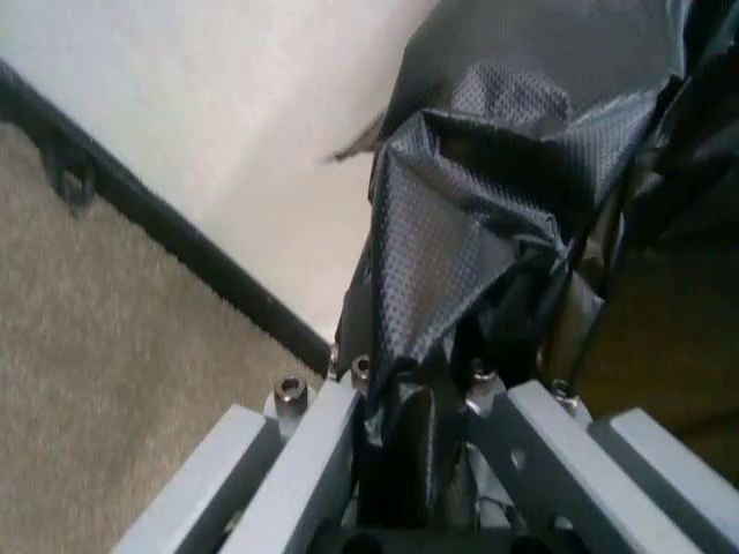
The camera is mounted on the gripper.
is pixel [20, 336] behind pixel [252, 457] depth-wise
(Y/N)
Y
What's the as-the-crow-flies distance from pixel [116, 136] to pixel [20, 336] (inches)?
6.3
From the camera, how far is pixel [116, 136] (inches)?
14.4
